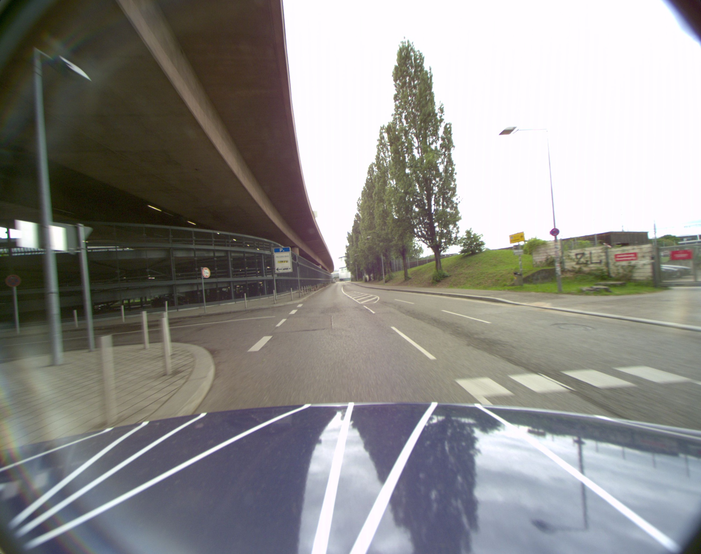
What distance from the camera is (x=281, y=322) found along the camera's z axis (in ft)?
33.0

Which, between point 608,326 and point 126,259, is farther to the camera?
point 126,259

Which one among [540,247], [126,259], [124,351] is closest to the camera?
[124,351]

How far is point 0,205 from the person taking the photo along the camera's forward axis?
1781 centimetres

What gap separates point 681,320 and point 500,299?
572 cm

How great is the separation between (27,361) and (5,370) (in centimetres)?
172

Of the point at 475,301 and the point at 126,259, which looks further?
the point at 126,259

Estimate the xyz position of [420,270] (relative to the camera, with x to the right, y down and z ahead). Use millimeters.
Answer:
(10207, -1298, 36713)

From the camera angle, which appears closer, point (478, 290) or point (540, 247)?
point (478, 290)

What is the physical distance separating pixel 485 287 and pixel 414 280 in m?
14.3

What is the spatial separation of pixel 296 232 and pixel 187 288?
28979 millimetres

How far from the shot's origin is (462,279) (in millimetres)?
23036

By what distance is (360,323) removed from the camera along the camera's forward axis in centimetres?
867

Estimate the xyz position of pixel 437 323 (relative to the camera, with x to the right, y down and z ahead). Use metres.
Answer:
(2.67, 1.37, 7.69)

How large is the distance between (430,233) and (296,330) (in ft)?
71.1

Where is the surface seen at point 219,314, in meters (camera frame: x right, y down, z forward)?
(-7.41, 1.96, 13.76)

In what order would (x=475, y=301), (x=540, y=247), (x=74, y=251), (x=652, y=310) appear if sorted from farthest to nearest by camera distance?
(x=540, y=247), (x=475, y=301), (x=652, y=310), (x=74, y=251)

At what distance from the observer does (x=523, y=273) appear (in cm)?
1549

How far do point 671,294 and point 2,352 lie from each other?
81.3 ft

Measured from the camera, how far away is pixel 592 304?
879 cm

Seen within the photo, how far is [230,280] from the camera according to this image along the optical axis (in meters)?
20.5

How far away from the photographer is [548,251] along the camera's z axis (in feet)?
56.8

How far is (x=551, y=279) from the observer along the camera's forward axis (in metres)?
15.9
